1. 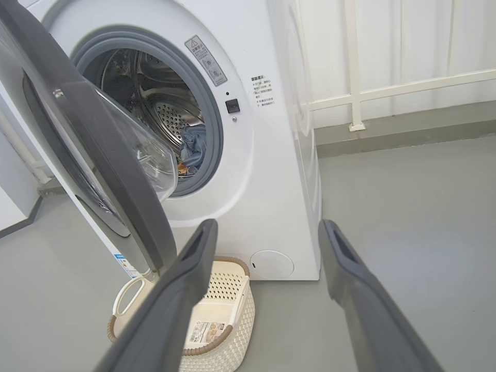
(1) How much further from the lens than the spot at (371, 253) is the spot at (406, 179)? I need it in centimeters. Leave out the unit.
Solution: 24.1
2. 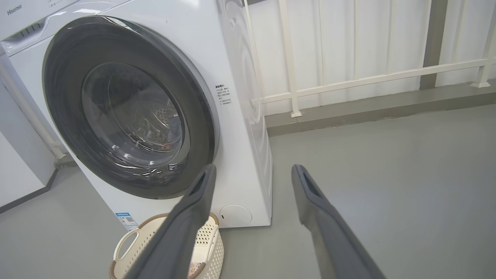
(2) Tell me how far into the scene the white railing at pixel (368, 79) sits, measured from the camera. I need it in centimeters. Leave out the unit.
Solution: 109.6
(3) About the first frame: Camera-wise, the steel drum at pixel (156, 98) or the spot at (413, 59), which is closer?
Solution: steel drum at pixel (156, 98)
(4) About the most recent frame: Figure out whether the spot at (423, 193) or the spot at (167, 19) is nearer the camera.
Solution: spot at (167, 19)
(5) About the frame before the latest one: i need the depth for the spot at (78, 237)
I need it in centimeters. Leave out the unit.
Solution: 115.4
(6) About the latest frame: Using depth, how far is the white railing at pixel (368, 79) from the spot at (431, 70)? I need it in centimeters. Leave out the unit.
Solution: 35.6
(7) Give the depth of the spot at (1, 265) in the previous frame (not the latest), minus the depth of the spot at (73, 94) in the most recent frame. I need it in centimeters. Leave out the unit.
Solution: 65.6
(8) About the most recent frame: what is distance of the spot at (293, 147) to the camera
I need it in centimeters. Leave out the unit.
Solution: 106.4
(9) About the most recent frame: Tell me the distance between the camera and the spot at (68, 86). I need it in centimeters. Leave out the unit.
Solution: 46.1
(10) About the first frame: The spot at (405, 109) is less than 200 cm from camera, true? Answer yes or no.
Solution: yes
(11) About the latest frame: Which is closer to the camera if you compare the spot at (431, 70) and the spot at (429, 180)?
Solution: spot at (429, 180)
